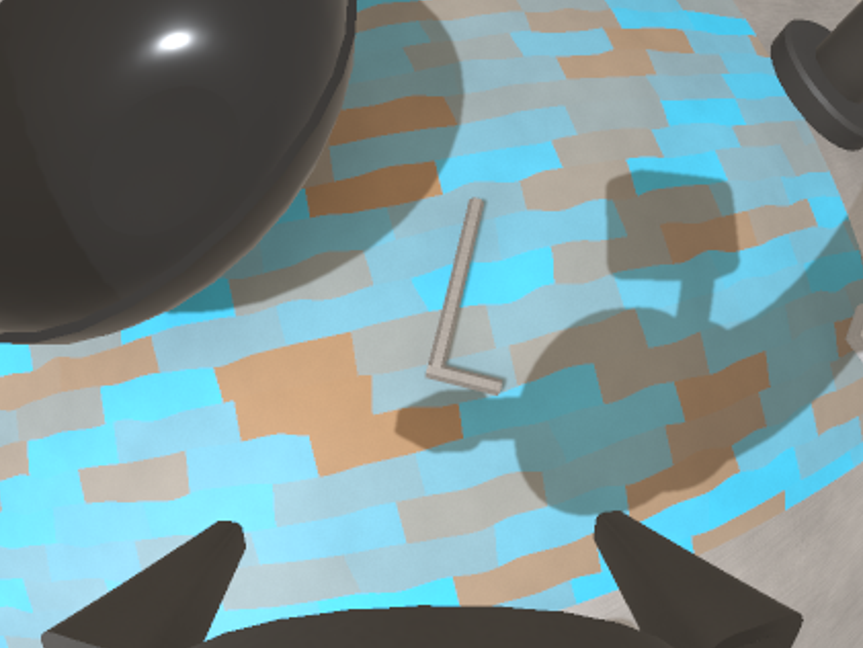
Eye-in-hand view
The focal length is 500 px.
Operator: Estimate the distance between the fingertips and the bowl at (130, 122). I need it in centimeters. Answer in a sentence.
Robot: It's 21.7 cm.
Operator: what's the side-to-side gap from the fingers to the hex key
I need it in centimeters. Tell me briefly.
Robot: Estimate: 1.3 cm to the right.
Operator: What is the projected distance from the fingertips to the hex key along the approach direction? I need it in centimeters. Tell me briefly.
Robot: 8.5 cm.
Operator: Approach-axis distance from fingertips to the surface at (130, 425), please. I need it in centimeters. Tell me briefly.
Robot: 7.3 cm ahead.
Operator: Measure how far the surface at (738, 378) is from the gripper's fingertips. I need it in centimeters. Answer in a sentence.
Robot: It's 15.9 cm.
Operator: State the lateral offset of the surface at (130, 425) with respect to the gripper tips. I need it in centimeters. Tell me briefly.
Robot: About 11.3 cm to the left, I think.
